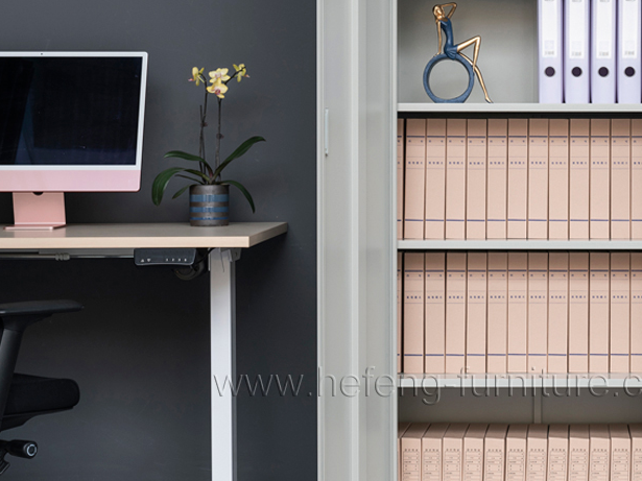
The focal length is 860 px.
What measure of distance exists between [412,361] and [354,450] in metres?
0.31

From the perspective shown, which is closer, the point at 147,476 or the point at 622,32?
the point at 622,32

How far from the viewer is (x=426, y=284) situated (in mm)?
2359

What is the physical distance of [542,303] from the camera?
2.32 metres

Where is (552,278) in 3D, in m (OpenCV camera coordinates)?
(0.64, 0.10, 2.31)

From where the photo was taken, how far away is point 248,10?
262 cm

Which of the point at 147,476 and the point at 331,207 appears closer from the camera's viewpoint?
the point at 331,207

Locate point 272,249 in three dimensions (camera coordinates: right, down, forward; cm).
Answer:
(-14, 3, 264)

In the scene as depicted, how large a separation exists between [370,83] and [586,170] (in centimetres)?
64

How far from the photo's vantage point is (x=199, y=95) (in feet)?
8.72

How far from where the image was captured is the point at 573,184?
2.28 metres

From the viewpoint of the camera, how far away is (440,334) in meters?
2.36

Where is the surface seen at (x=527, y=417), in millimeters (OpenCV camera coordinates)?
(625, 538, 2573)

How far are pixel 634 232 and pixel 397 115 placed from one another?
0.72 m

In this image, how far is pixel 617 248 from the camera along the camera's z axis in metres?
2.21

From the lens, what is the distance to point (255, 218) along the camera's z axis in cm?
264

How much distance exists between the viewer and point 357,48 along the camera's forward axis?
2125mm

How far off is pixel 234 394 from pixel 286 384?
343 millimetres

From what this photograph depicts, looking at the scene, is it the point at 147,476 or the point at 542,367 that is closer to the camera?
the point at 542,367

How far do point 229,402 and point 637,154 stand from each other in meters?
1.28

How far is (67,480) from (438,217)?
4.63 feet
